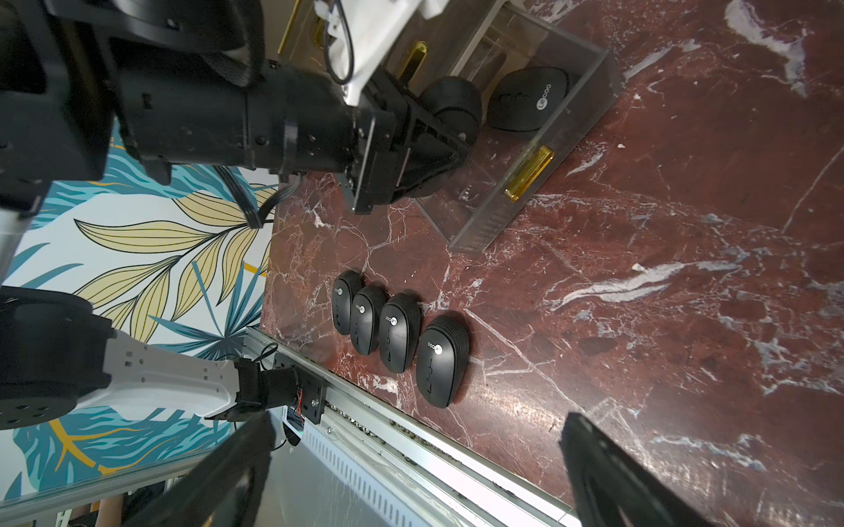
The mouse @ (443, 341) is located 23.8 centimeters from the end effector's fingertips.
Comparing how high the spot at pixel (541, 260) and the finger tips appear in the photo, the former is higher.
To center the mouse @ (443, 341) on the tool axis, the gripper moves 3.0 centimeters right and 13.5 centimeters down.
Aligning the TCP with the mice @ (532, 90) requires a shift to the right.
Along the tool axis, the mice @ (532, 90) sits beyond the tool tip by 25.0 centimeters.
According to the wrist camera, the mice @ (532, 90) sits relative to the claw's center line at 9.6 centimeters up.
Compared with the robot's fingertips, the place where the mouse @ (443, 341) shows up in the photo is higher.
